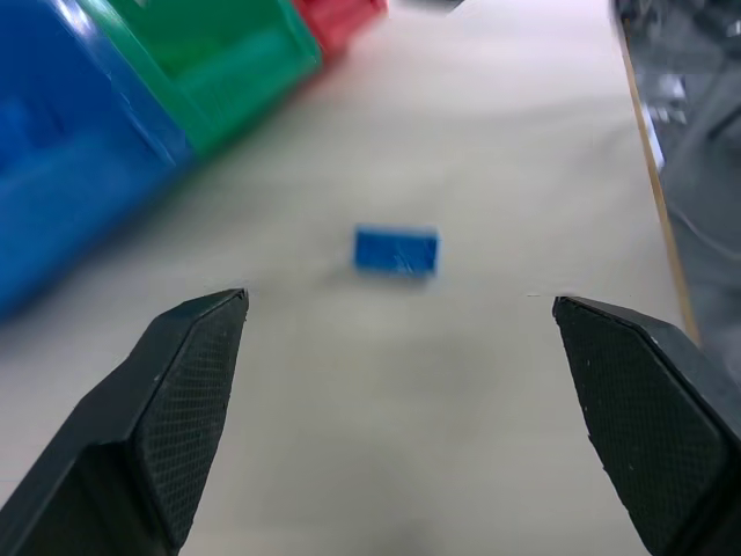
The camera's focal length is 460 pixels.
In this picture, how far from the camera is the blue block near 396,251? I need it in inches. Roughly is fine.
approximately 7 inches
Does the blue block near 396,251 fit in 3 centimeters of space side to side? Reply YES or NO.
YES
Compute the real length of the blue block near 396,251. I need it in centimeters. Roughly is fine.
approximately 3 centimeters
